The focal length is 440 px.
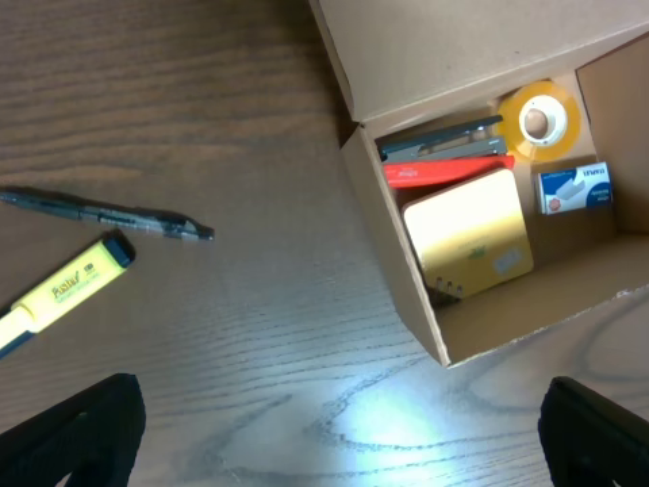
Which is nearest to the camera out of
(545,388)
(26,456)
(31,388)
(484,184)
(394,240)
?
(26,456)

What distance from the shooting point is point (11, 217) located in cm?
30.4

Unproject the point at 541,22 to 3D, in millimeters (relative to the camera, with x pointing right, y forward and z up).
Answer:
(110, 217, 112)

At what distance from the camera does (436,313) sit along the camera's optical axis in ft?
1.019

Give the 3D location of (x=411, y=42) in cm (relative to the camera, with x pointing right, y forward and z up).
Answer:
(4.3, 21.3, 9.8)

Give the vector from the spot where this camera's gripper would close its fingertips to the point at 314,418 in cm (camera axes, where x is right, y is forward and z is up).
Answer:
(-1.0, 23.6, -9.8)

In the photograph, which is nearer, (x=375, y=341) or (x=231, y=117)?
(x=231, y=117)

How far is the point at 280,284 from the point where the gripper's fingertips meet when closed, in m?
0.228

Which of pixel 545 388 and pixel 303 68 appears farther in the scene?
pixel 545 388

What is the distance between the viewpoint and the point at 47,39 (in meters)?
0.296

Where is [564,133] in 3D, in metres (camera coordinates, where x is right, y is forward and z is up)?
(0.171, 0.306, 0.079)

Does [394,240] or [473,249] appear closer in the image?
[394,240]

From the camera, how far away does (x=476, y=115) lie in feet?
1.032

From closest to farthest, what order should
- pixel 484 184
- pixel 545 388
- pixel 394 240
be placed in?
1. pixel 394 240
2. pixel 484 184
3. pixel 545 388

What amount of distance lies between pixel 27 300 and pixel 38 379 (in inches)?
2.42

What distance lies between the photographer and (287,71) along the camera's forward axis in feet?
1.010

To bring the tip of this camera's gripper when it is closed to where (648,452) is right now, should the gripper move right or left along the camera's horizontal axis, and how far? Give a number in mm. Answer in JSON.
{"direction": "right", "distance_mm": 45}

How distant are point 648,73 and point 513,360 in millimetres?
217

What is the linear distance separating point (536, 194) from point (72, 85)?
33.5 cm

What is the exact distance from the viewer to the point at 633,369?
0.347m

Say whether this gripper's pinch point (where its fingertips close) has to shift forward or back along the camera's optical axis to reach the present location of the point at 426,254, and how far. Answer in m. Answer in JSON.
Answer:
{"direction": "forward", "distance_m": 0.207}

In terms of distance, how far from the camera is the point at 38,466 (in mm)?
66

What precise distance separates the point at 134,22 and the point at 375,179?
207mm

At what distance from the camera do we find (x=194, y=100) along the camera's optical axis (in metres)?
0.305

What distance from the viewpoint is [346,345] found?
328mm

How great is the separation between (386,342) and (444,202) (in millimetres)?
114

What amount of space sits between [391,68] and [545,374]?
0.269 m
